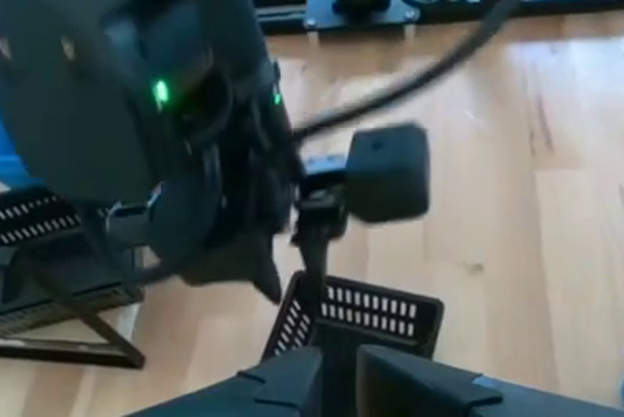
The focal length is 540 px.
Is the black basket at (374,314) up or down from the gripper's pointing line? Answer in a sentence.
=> In the end effector's frame, pointing straight at the black basket at (374,314) requires the gripper to move down.
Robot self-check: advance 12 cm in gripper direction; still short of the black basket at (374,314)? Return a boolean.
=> true
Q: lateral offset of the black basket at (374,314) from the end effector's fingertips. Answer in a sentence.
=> Relative to the jaws, the side-to-side position of the black basket at (374,314) is 5.6 cm to the right.
